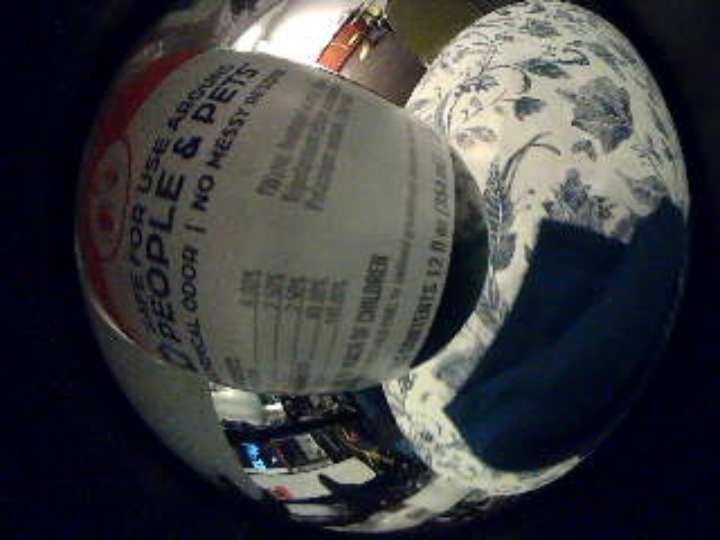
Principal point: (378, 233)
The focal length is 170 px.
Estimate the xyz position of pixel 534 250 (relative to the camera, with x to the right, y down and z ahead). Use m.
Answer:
(0.127, 0.021, 0.111)

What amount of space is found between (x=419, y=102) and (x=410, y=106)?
1.9 centimetres

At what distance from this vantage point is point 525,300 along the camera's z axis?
0.108 metres

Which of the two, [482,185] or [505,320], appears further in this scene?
[482,185]

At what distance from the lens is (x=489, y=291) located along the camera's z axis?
0.133m

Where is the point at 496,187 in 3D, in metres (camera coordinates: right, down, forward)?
(0.110, -0.037, 0.143)

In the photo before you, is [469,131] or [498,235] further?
[469,131]

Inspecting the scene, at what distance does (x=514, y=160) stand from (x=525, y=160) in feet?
0.037

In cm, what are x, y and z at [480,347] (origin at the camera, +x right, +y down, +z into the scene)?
(9.2, 11.6, 12.4)

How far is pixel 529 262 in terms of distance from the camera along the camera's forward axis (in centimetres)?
11.2

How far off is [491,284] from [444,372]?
0.365ft

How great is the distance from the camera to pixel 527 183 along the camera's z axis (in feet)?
0.397

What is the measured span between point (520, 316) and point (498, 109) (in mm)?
213

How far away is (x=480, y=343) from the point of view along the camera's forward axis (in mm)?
126

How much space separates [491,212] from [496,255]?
41mm

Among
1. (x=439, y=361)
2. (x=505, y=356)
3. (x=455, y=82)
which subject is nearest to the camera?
(x=505, y=356)

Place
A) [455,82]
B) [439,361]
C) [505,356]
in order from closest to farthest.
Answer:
[505,356]
[439,361]
[455,82]

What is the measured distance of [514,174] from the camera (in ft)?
0.429

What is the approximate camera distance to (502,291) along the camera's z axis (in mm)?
125

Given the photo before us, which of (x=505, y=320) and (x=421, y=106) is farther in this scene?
(x=421, y=106)

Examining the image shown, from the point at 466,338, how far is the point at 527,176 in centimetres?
16.5

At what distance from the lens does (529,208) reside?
11.8 centimetres

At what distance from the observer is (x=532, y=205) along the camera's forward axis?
0.117 metres
